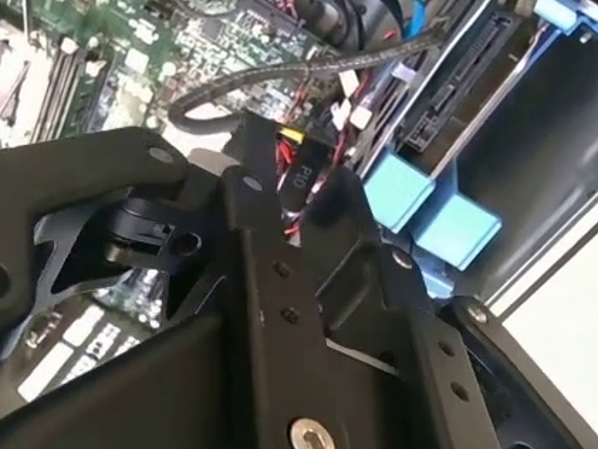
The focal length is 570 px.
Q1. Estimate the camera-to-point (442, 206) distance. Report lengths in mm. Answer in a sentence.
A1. It's roughly 214 mm from the lens.

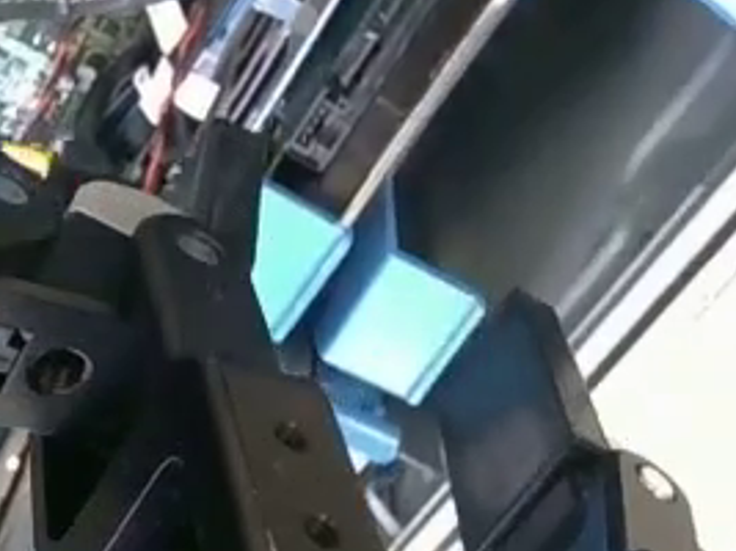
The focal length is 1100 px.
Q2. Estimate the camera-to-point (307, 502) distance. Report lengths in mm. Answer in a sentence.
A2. It's roughly 83 mm from the lens.

